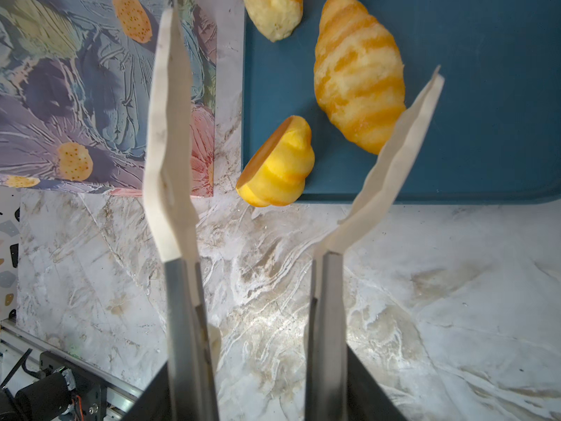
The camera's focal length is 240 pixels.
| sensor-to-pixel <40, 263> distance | 45.4 centimeters |
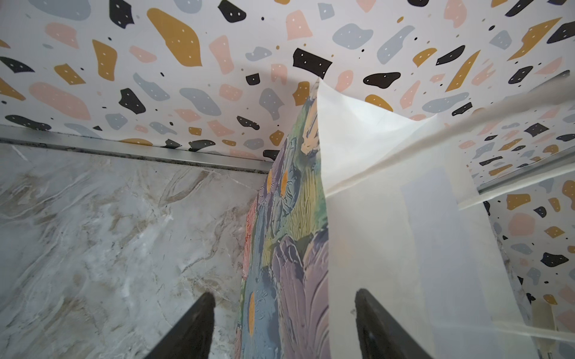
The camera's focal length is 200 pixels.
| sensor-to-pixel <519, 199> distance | 56.4 centimeters |
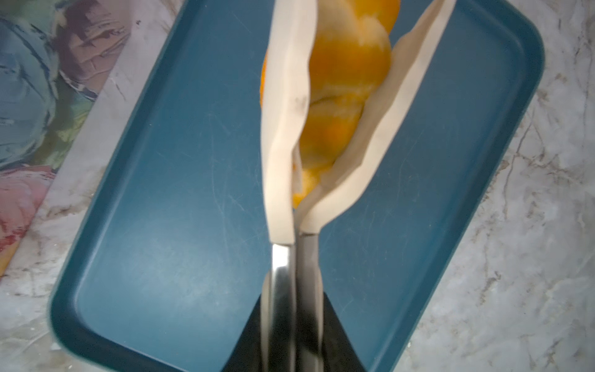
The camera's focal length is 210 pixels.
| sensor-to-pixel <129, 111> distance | 15.9 centimeters |
